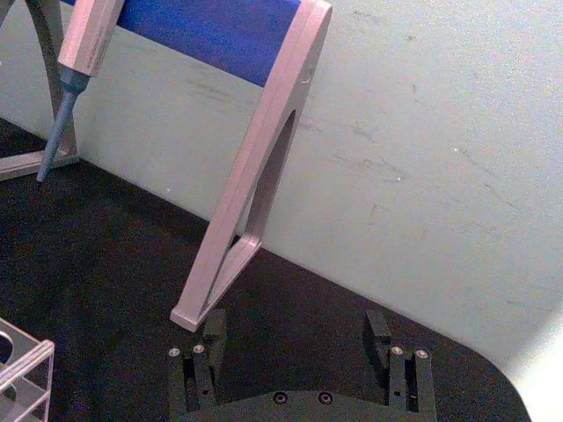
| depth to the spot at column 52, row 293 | 28 centimeters |
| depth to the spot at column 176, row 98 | 42 centimeters |
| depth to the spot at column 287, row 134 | 31 centimeters |
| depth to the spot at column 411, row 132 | 36 centimeters |
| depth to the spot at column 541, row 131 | 33 centimeters |
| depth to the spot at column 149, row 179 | 47 centimeters |
